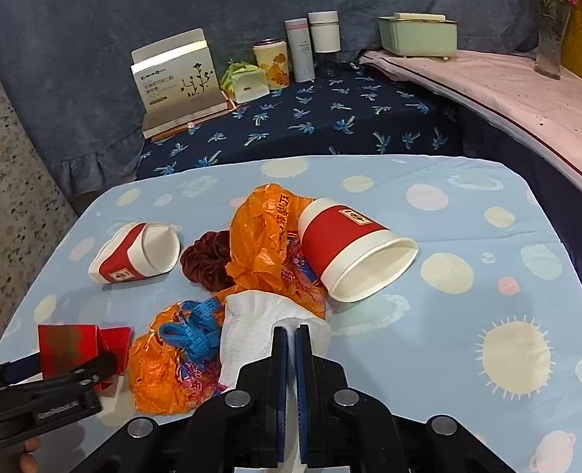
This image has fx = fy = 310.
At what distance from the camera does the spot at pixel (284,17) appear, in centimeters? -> 71 centimeters
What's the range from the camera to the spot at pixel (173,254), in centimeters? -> 30 centimeters
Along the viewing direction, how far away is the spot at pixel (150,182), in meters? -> 0.47 meters
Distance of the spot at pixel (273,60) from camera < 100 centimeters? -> yes
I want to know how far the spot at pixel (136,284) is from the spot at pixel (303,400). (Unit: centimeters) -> 27 centimeters
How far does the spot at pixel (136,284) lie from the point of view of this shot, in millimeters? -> 293 millimeters
